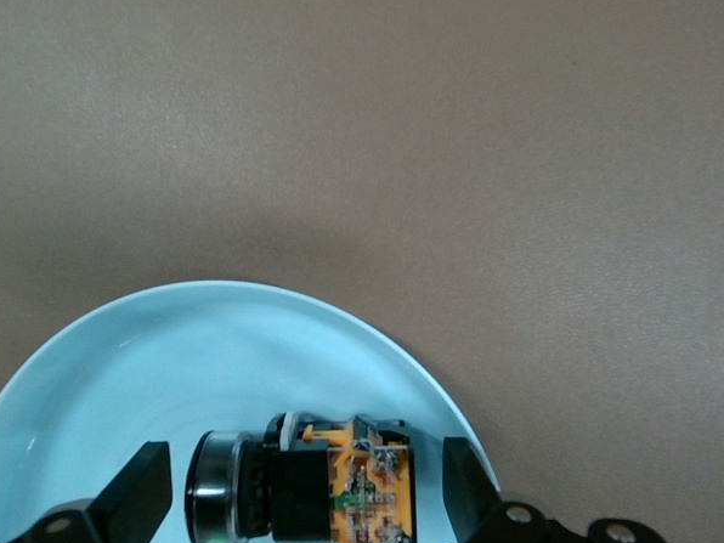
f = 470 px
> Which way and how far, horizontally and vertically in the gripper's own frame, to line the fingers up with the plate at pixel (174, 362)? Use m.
0.049 metres left, 0.029 metres up.
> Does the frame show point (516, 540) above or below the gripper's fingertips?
Below.
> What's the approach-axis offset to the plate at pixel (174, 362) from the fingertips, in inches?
0.3 inches.
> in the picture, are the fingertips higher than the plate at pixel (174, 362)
No.
